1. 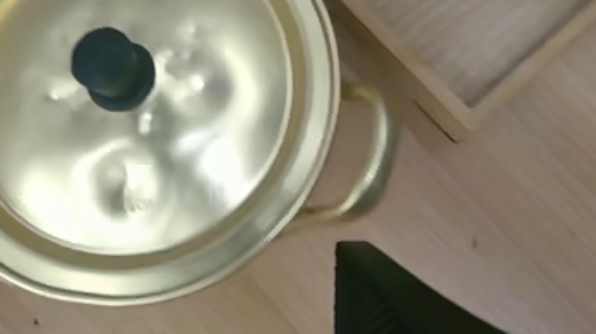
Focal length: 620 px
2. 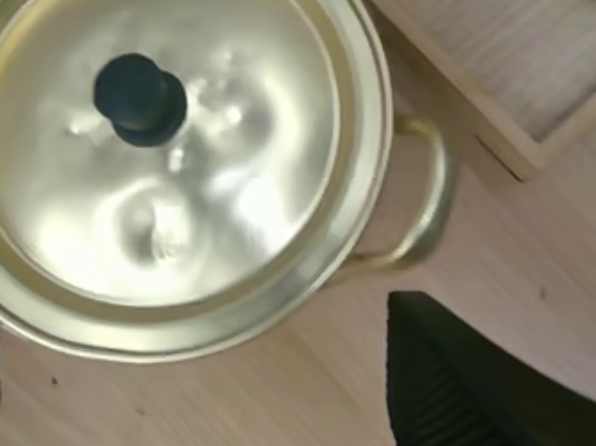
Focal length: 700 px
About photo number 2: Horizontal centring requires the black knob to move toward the right.
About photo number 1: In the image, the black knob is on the left.
